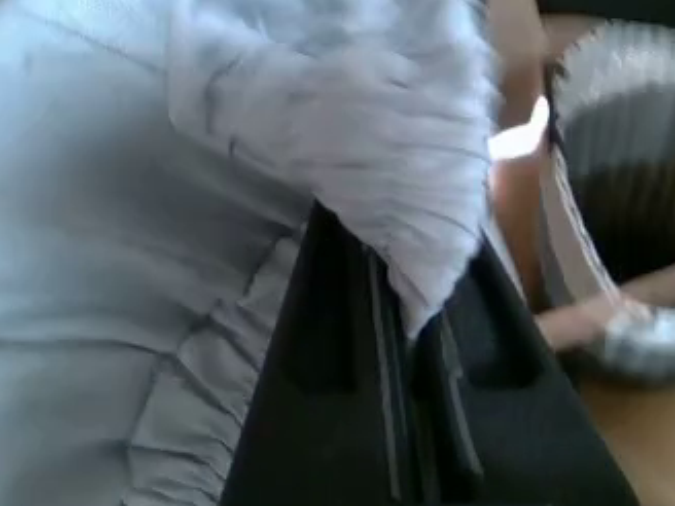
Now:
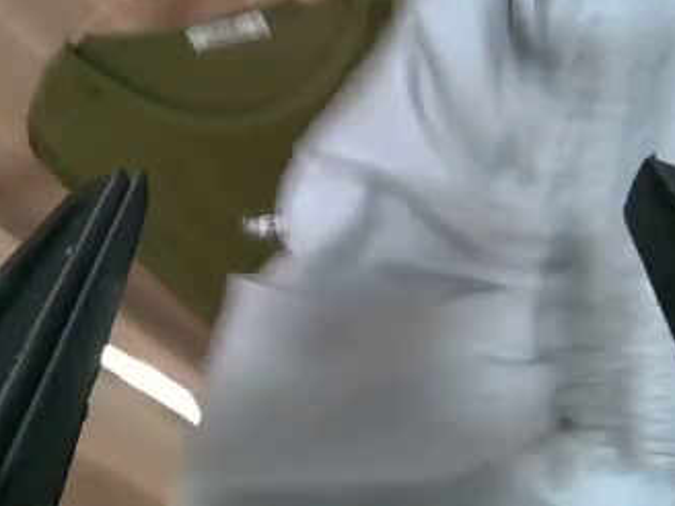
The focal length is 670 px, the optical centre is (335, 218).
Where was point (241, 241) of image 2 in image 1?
hidden
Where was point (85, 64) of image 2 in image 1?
out of view
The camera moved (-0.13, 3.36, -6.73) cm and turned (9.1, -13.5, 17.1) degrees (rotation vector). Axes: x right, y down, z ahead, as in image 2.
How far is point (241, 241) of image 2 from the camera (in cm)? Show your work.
Same point in image 1: hidden, so can't triangulate
Depth by eye ≈ 65.4 cm
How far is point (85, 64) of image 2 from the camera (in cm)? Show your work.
Same point in image 1: out of view, so can't triangulate
Depth by eye ≈ 51.6 cm
